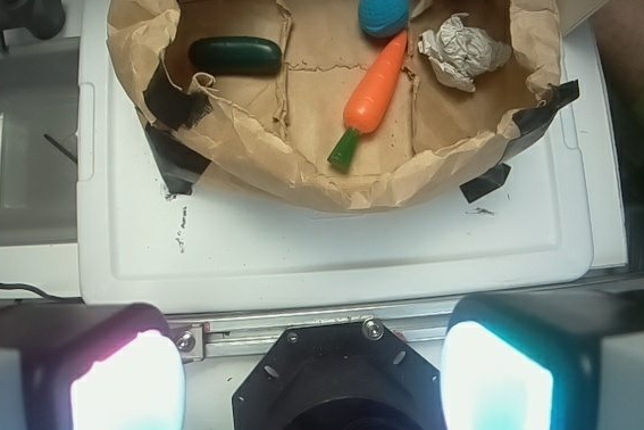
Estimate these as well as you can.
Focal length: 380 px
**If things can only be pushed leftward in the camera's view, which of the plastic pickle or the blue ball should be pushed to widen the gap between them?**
the plastic pickle

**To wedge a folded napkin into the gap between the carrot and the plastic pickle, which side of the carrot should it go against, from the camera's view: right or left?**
left

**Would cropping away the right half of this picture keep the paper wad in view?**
no

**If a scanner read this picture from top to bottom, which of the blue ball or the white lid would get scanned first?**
the blue ball

